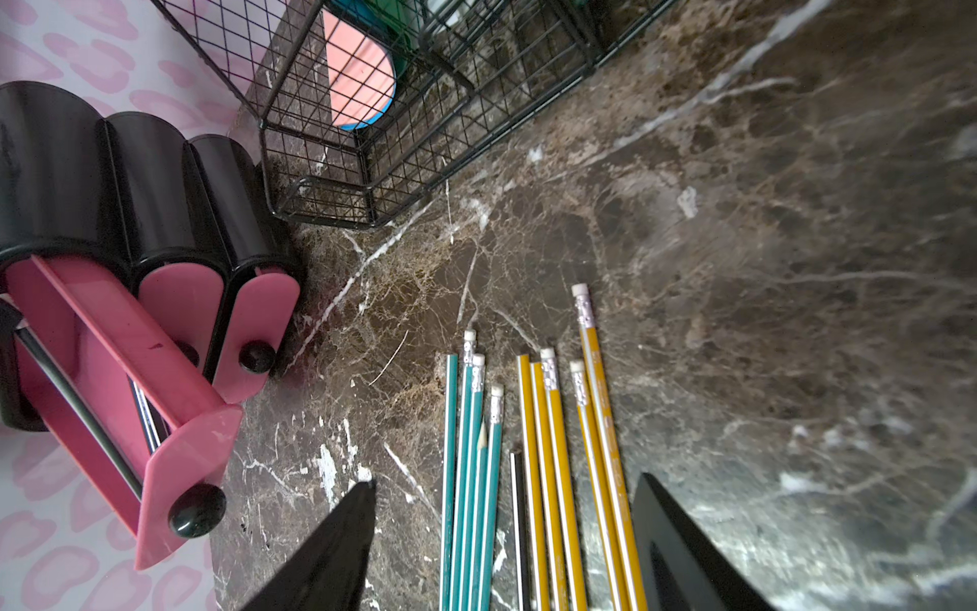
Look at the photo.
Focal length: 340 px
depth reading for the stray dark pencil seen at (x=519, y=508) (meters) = 0.187
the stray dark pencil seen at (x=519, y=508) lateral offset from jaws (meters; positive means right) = 0.014
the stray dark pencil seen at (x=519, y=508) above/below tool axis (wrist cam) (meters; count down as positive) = 0.087
